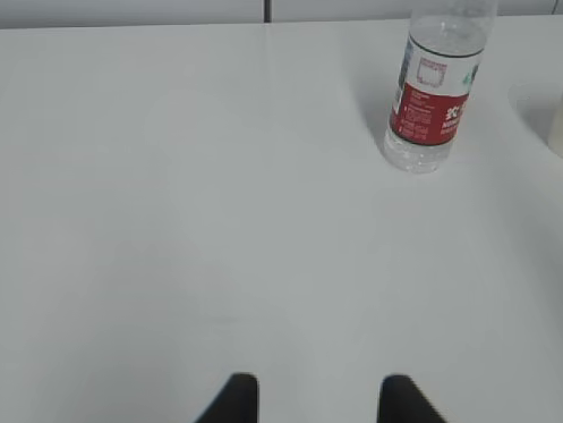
Prompt: Give the along-axis distance from the fingertip plane to the bottle. [mm]
Response: 357 millimeters

Prompt: If I want the fingers aimed exactly at the bottle, how do I shift them without going forward, in mm?
Response: Right: 90 millimeters, then up: 31 millimeters

